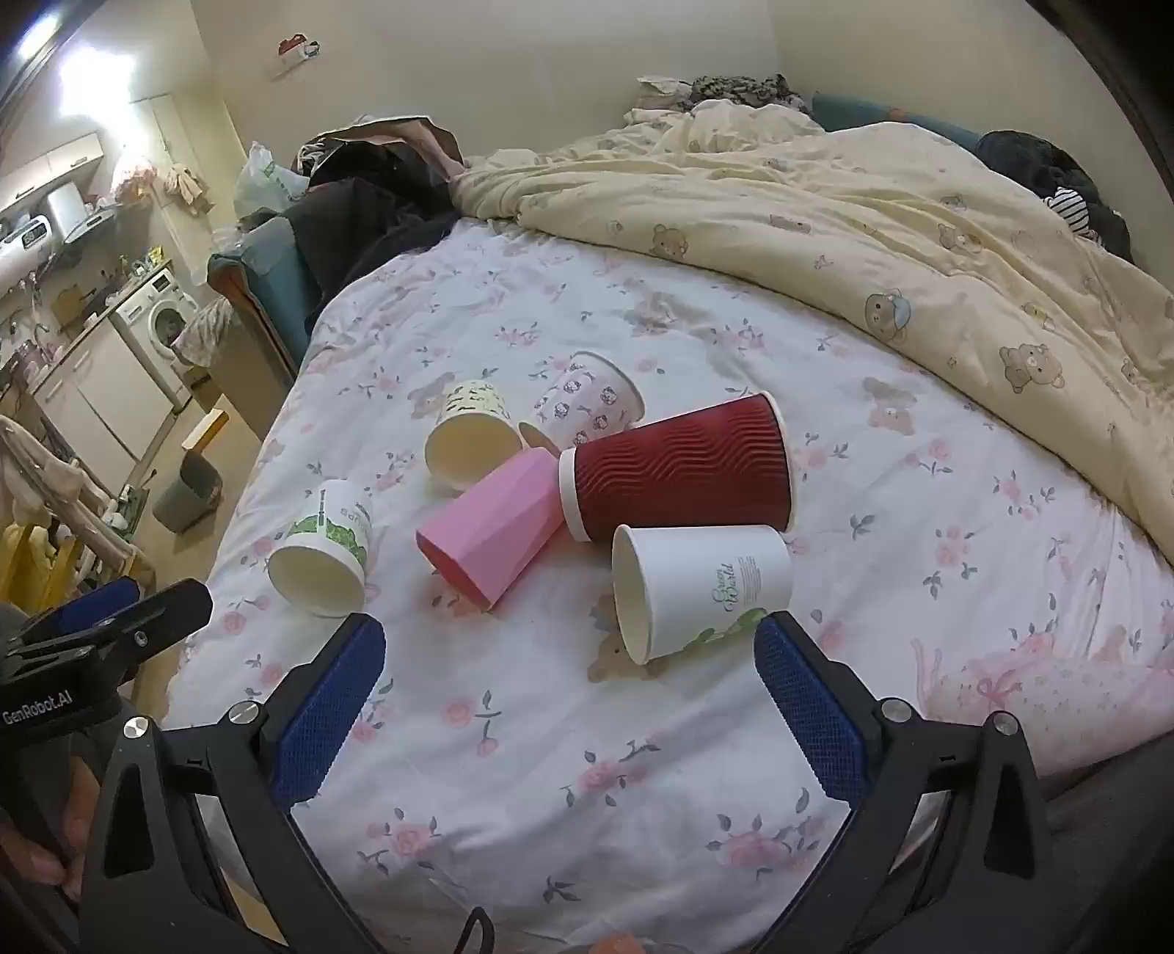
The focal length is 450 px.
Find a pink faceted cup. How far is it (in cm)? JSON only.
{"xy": [496, 533], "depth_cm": 25.1}
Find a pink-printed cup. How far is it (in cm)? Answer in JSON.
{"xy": [588, 401], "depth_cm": 30.4}
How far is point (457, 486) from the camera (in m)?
0.336
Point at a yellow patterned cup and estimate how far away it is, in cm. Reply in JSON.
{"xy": [470, 441], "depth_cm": 31.5}
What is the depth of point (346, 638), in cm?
9.1
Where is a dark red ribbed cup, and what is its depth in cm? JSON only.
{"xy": [679, 470], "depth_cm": 23.7}
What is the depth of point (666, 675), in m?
0.219
